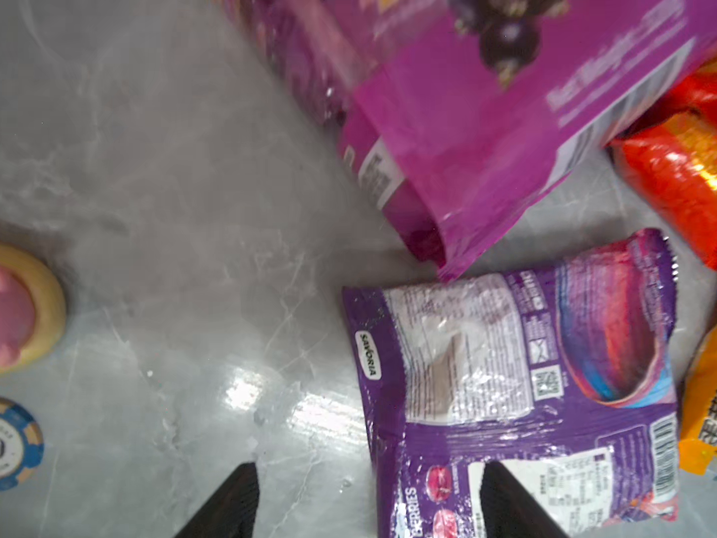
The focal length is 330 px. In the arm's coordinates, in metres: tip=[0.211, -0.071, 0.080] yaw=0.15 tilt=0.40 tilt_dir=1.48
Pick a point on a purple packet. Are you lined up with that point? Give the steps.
Purple packet: at (515, 392)
Spot straight below the gripper: (354, 390)
Offset right in the picture ≈ 0.063 m
Offset up in the picture ≈ 0.009 m
Picture right, in the arm's axes = (cos(yaw), sin(yaw)) = (cos(0.15), sin(0.15)) = (0.989, 0.149)
Picture up, in the arm's axes = (-sin(yaw), cos(yaw)) = (-0.149, 0.989)
Move = offset right × picture right + offset up × picture up = 0.063 × (0.989, 0.149) + 0.009 × (-0.149, 0.989) = (0.061, 0.018) m
Goal = tip + move = (0.211, -0.071) + (0.061, 0.018) = (0.272, -0.053) m
Distance to move = √(0.061² + 0.018²) = 0.064 m
Lined up (within 0.02 m)? 0.064 ≥ 0.02, so no
